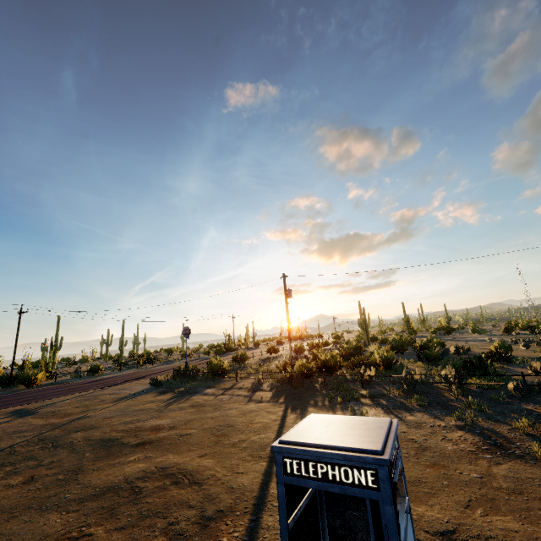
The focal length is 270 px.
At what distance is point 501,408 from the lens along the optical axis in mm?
11305

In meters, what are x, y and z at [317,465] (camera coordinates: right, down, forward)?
(0.40, 1.67, 2.32)

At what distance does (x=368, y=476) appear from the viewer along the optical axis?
213 cm

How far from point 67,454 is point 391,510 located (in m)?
12.1

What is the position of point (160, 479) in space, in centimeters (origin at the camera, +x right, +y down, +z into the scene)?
(-304, 577, 746)

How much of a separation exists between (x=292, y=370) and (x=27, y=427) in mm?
15213

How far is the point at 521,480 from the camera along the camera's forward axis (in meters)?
6.24

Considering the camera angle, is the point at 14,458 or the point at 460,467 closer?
the point at 460,467

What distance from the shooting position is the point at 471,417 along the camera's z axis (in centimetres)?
999

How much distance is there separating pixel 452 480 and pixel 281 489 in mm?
6689

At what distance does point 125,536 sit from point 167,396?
13730 millimetres

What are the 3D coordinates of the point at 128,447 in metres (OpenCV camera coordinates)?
(-5.18, 6.48, 9.89)

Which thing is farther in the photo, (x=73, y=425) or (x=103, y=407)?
(x=103, y=407)

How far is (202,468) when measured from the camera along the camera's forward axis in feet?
25.8

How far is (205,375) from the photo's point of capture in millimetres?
25078

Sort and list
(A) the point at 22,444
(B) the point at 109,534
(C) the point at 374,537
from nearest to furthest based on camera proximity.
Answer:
(C) the point at 374,537, (B) the point at 109,534, (A) the point at 22,444

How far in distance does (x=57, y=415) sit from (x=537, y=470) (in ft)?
67.1

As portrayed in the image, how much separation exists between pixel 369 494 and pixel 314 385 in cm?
1696

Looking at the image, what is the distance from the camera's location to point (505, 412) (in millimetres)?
10766

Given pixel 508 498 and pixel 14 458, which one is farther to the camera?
pixel 14 458

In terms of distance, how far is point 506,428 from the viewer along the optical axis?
9141mm

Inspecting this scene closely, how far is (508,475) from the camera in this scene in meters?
6.48

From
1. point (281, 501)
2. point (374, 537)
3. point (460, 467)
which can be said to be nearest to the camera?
point (374, 537)
